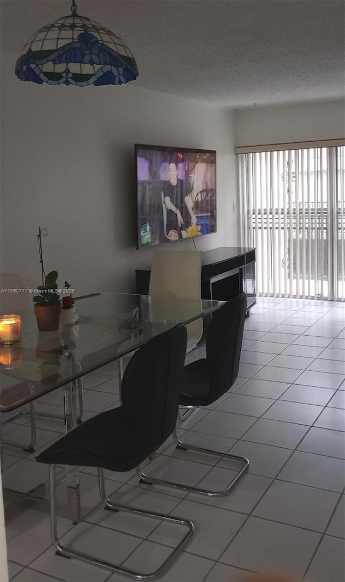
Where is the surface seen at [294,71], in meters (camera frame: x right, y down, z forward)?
(1.06, -1.90, 4.97)

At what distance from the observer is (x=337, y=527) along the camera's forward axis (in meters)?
2.44

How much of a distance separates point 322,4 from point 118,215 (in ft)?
8.21

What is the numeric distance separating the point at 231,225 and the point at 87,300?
4148mm

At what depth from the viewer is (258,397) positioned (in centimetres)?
398

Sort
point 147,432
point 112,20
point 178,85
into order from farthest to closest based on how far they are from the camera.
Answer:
point 178,85 > point 112,20 > point 147,432

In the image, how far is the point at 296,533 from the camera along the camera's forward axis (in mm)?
2406

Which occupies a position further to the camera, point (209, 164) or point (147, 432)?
point (209, 164)

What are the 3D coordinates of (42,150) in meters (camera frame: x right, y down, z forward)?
(-0.95, -1.03, 4.18)

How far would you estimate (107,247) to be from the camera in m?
4.96

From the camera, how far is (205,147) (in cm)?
673

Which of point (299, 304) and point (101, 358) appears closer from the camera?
point (101, 358)

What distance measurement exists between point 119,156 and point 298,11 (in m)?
2.19

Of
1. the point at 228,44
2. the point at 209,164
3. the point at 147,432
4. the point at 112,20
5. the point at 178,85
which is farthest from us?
the point at 209,164

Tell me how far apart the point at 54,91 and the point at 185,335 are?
2.69 m

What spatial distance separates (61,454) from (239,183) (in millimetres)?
5975

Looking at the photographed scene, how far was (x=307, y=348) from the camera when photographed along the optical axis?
5148 mm

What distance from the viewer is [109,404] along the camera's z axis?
3885mm

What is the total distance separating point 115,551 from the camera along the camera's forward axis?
235 centimetres

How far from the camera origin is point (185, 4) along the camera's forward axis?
3072 millimetres

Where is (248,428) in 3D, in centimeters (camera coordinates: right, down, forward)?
(46, 83, 347)

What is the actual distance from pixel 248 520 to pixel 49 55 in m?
2.09
